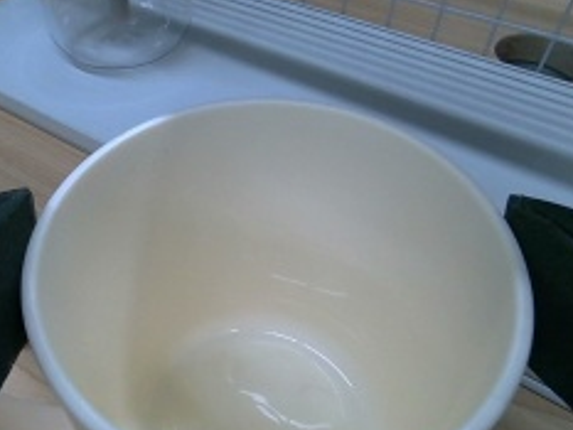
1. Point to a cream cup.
[276, 301]
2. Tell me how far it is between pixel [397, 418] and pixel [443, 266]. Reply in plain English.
Around 3.7 centimeters.
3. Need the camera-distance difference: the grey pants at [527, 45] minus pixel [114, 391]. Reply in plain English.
I can't tell, because I don't see any grey pants.
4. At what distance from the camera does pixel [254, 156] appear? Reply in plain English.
That's 12.5 centimeters.
